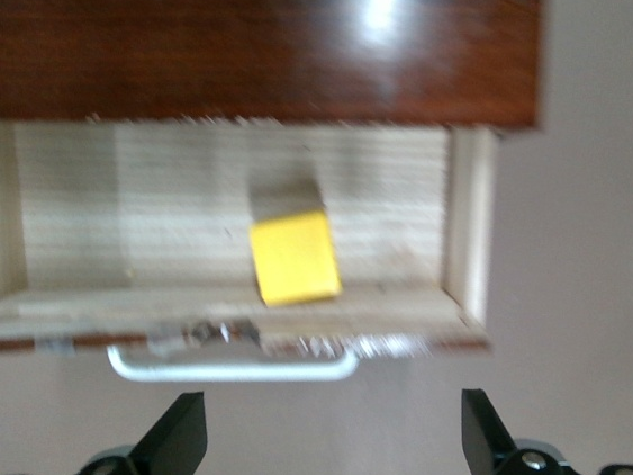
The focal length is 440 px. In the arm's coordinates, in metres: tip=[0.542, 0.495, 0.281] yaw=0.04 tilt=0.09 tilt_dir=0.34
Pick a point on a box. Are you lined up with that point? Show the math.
Box: pixel (296, 259)
Where the gripper would land: (329, 314)
Error right in the image ≈ -0.021 m
Error up in the image ≈ 0.037 m
Image right, in the arm's axes = (cos(yaw), sin(yaw)) = (cos(0.04), sin(0.04)) = (0.999, 0.040)
Image up, in the arm's axes = (-sin(yaw), cos(yaw)) = (-0.040, 0.999)
Move = error right × image right + error up × image up = -0.021 × (0.999, 0.040) + 0.037 × (-0.040, 0.999) = (-0.022, 0.036) m
Goal = tip + move = (0.542, 0.495) + (-0.022, 0.036) = (0.520, 0.531) m
Length of the move = √((-0.022)² + 0.036²) = 0.042 m
Lined up (within 0.02 m)? 0.042 ≥ 0.02, so no
